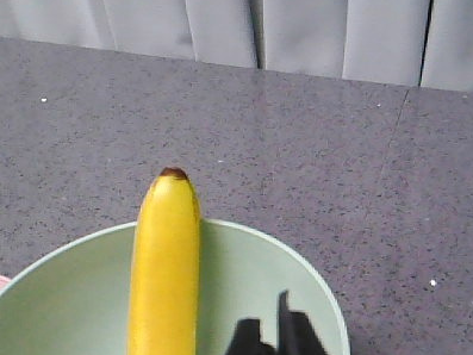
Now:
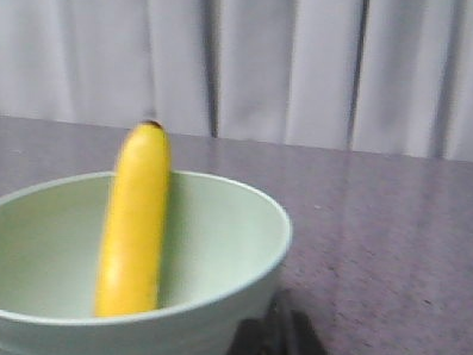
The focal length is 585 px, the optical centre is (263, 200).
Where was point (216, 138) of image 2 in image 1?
[261, 70]
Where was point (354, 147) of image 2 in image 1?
[425, 81]
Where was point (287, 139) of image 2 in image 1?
[345, 72]
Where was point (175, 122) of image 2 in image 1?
[213, 52]
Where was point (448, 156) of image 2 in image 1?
out of view
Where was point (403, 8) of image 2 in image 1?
out of view
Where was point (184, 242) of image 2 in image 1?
[223, 296]
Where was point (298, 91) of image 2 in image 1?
[358, 14]
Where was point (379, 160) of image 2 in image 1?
[454, 101]
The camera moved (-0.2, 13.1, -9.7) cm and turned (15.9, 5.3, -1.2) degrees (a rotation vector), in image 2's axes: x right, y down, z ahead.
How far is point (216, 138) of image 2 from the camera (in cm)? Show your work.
Match in image 1: (261, 70)
Lens distortion: small
With the camera's turn undone = (261, 70) rotated by (-15.9, -5.3, 1.2) degrees = (208, 234)
Disparity in y = 234 - 138 = 96 px
Pixels from centre = 234 - 200 = 34 px
Depth = (focal length * move down - pixels from centre * move ahead) / disparity = (585 * 13.1 - 34 * (-9.7)) / 96 = (7663.5 - (-329.8)) / 96 = 7993.3 / 96 = 83.3 cm
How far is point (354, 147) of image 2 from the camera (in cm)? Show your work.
Match in image 1: (425, 81)
Lens distortion: small
With the camera's turn undone = (425, 81) rotated by (-15.9, -5.3, 1.2) degrees = (366, 249)
Disparity in y = 249 - 147 = 102 px
Pixels from centre = 249 - 200 = 49 px
Depth = (focal length * move down - pixels from centre * move ahead) / disparity = (585 * 13.1 - 49 * (-9.7)) / 102 = (7663.5 - (-475.3)) / 102 = 8138.8 / 102 = 79.8 cm
